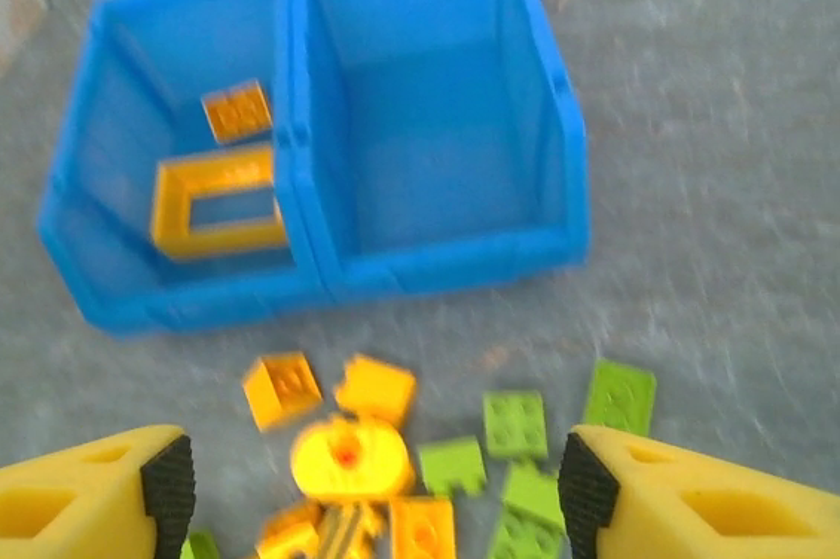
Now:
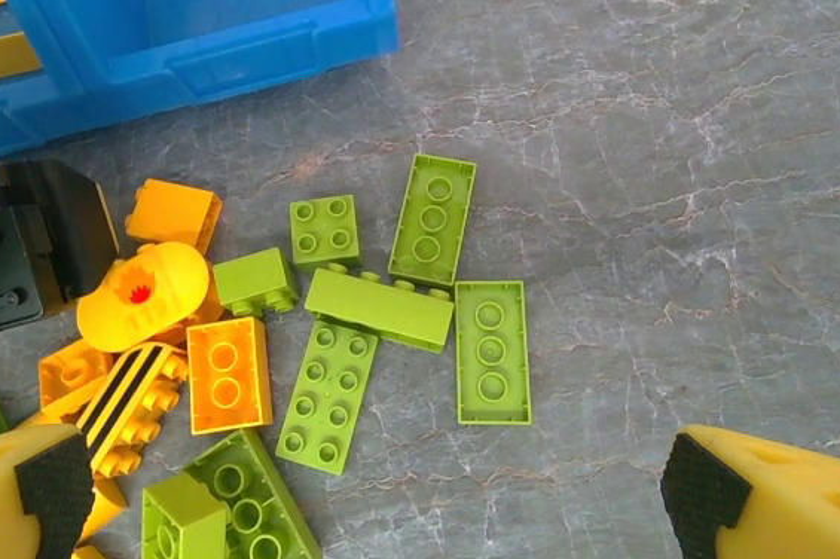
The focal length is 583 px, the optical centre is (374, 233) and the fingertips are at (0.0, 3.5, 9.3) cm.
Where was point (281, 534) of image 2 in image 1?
out of view
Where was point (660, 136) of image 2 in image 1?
[839, 362]
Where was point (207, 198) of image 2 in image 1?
[407, 379]
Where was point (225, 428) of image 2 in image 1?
out of view
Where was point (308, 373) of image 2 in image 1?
out of view
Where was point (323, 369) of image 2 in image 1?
out of view
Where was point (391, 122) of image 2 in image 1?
[571, 324]
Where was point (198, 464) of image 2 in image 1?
out of view
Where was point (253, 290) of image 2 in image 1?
[451, 474]
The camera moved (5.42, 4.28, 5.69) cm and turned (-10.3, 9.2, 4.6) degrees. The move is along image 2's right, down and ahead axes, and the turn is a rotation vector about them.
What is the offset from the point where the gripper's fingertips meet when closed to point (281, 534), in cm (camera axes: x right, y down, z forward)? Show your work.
Match in image 1: out of view, so can't triangulate
Estimated depth ~ 24.3 cm
Right of the camera ~ -3.9 cm
Down from the camera ~ 12.7 cm
Offset = (right, down, depth) - fingertips = (-3.9, 12.7, 24.3) - (0.0, 3.5, 9.3) = (-3.9, 9.2, 15.0) cm
Would the fingertips close on that exact spot? no
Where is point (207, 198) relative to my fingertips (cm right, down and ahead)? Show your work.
Match in image 1: (407, 379)
Lens distortion: small
Without the rotation = (407, 379) rotated by (10.3, -9.2, -4.6) degrees = (321, 272)
Shift in x = 321 - 207 = 114 px
Pixels from centre = 321 - 374 = -53 px
Depth = (focal length * move right - pixels from centre * move ahead) / shift = (583 * 5.42 - (-53) * 5.69) / 114 = (3159.86 - (-301.57)) / 114 = 3461.43 / 114 = 30.4 cm
Right of the camera = (x - centre x) * depth / focal length = (207 - 374) * 30.4 / 583 = -8.7 cm
Down from the camera = (y - centre y) * depth / focal length = (198 - 233) * 30.4 / 583 = -1.8 cm
Offset = (right, down, depth) - fingertips = (-8.7, -1.8, 30.4) - (0.0, 3.5, 9.3) = (-8.7, -5.3, 21.1) cm
Would the fingertips close on that exact spot? no
